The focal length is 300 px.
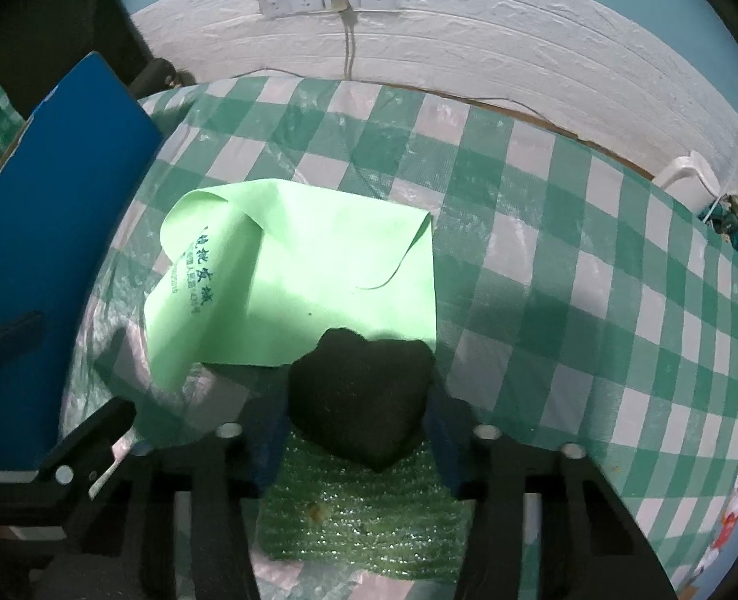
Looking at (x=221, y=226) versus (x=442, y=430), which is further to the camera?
(x=221, y=226)

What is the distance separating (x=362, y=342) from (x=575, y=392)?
4.97 inches

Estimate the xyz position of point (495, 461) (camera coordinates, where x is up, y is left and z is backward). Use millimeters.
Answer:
(-41, -33, -65)

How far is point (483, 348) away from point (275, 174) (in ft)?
0.51

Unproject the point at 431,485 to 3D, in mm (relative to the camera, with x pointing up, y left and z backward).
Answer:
(-88, -31, -124)

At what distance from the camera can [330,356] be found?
4.43 inches

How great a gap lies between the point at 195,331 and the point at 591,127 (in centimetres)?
88.3

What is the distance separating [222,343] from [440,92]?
77.4cm

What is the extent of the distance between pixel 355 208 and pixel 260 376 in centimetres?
10.1

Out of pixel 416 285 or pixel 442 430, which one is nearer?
pixel 442 430

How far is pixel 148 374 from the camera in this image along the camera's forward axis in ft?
0.46

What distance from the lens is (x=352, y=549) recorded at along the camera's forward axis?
0.11 meters

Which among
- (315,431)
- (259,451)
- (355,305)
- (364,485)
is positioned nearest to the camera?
(259,451)

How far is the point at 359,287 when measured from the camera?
154 mm

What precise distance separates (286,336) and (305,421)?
55 mm

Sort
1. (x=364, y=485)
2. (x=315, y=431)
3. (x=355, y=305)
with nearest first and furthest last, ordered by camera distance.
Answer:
(x=315, y=431)
(x=364, y=485)
(x=355, y=305)

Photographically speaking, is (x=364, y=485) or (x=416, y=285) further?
(x=416, y=285)

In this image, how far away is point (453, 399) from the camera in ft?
0.31

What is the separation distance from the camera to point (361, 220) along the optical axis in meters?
0.16

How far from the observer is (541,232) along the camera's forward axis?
155 millimetres

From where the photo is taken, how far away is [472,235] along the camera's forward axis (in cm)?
15.8

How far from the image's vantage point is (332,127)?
0.17 m

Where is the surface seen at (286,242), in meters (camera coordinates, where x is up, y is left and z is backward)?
(0.031, 0.045, -0.159)
